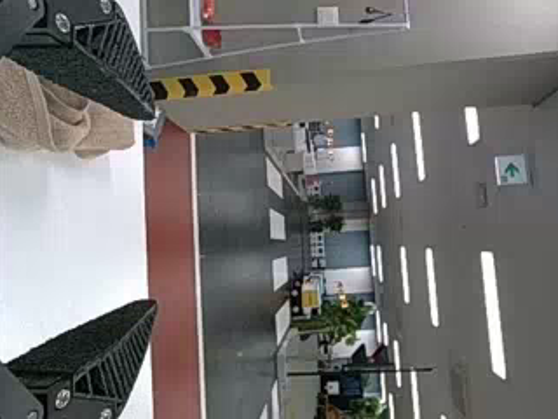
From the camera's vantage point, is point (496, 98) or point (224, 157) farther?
point (224, 157)

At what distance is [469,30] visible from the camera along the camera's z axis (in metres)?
2.034

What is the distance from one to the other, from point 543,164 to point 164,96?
268.2 cm

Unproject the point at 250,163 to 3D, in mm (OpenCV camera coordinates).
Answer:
(-409, -671, 5541)

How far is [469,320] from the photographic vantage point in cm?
448.2

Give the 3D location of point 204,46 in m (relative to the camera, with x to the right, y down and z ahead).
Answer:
(-0.403, -0.894, 2.094)

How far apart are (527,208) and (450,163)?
1.938 m

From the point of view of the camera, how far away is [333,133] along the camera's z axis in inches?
405.96

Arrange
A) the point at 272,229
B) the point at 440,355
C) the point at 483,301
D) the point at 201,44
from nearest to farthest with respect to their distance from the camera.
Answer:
the point at 201,44, the point at 483,301, the point at 440,355, the point at 272,229

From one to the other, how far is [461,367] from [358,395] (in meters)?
7.027

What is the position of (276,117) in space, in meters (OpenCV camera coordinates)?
(-0.016, -0.672, 2.783)

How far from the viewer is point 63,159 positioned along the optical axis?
45.3 cm

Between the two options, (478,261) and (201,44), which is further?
(478,261)

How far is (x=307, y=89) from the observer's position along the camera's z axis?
2322mm

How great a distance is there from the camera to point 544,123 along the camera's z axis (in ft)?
8.519

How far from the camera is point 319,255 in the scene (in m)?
10.325

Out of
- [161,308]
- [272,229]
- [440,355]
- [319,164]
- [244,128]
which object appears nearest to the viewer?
[161,308]

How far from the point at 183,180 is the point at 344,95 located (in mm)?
1386

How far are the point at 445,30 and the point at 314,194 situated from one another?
8.339 meters

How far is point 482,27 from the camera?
202.6 cm

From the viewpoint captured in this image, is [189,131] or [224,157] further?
[224,157]

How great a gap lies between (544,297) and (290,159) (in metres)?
6.277

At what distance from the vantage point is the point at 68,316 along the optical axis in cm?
44.2
